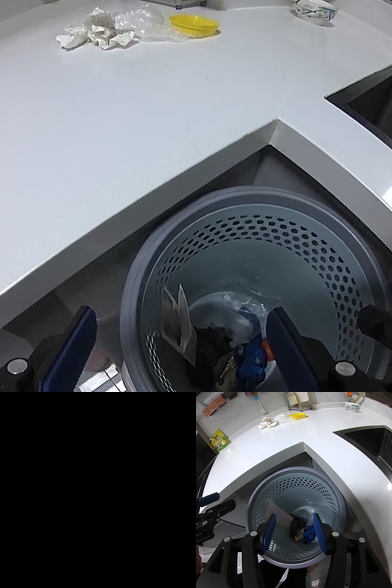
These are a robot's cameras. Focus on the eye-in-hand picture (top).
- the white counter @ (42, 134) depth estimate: 234 mm
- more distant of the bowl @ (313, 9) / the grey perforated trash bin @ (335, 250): the bowl
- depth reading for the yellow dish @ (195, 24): 401 mm
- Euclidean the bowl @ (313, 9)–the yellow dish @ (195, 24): 326 mm
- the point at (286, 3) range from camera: 627 mm
